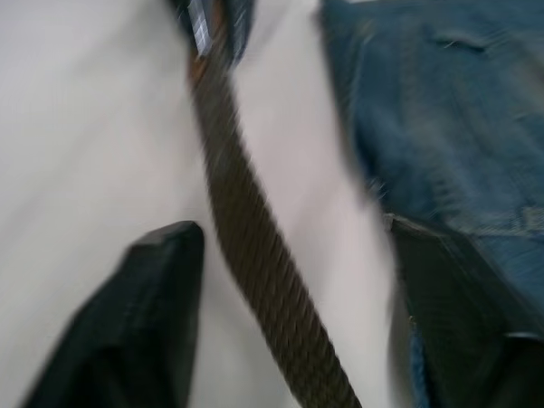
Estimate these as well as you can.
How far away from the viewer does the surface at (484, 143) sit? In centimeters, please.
22.3 cm.
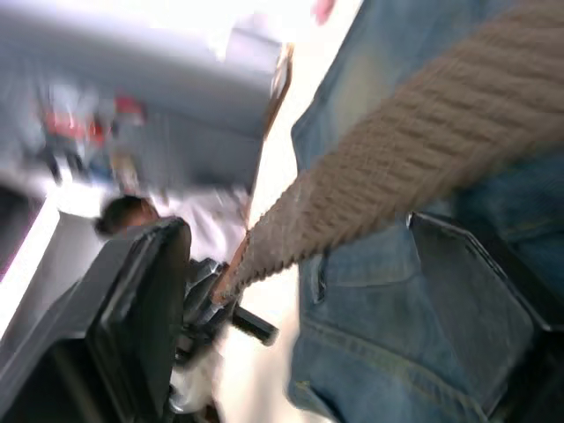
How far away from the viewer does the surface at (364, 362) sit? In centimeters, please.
20.7 cm.
